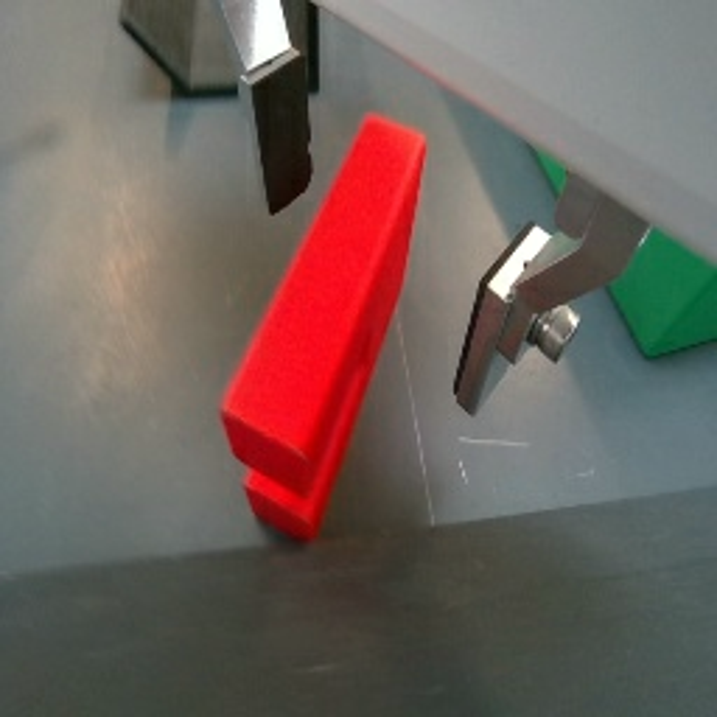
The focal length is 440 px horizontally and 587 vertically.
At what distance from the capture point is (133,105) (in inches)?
10.05

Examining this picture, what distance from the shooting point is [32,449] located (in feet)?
0.547

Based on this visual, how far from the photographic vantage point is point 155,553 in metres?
0.153

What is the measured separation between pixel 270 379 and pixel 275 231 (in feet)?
0.394

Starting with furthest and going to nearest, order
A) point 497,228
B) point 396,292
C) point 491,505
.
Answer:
point 497,228 → point 396,292 → point 491,505

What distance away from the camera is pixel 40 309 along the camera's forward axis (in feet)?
0.635

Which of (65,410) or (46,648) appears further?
(65,410)

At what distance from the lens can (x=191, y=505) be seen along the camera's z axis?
6.33 inches

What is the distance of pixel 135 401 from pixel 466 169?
192mm

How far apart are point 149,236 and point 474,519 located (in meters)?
0.179

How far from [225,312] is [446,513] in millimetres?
115

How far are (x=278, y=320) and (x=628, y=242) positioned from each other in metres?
0.082

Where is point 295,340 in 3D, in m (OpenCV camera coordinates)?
(-0.015, -0.004, 0.118)

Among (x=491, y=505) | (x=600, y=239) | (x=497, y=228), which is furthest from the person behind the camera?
(x=497, y=228)

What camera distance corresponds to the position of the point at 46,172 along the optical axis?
23.0cm

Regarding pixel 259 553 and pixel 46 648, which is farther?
pixel 259 553

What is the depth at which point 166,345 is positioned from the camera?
7.44 inches

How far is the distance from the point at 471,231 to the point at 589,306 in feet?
0.207

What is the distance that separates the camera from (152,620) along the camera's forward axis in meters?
0.118

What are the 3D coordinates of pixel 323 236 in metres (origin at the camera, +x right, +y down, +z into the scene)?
(-0.008, -0.028, 0.134)

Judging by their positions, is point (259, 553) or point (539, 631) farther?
point (259, 553)

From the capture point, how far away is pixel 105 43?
0.280 metres

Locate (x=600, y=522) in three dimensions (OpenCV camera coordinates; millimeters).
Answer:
(87, 43, 150)
